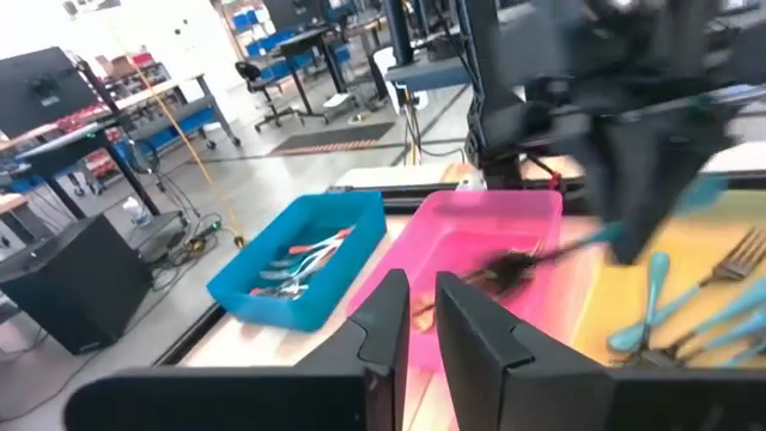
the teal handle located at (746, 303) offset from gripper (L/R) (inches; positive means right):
12.5
